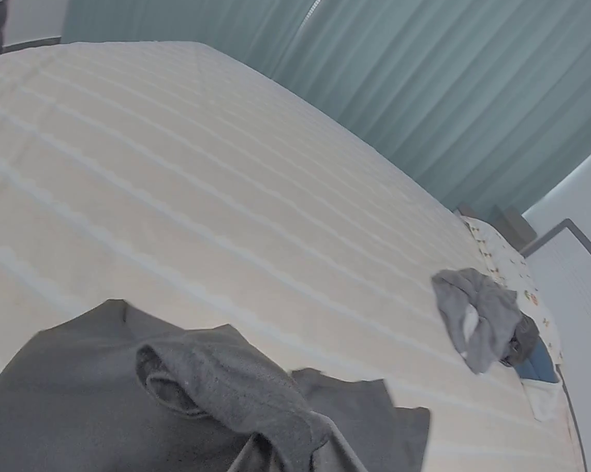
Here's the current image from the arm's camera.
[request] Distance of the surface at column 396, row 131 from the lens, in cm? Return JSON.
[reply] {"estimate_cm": 138.4}
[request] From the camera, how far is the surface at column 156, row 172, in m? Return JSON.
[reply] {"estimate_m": 0.329}
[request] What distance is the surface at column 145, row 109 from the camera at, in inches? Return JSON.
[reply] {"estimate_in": 16.8}
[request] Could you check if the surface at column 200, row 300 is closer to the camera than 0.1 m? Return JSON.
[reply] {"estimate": false}
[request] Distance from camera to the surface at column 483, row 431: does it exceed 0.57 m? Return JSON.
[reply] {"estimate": false}
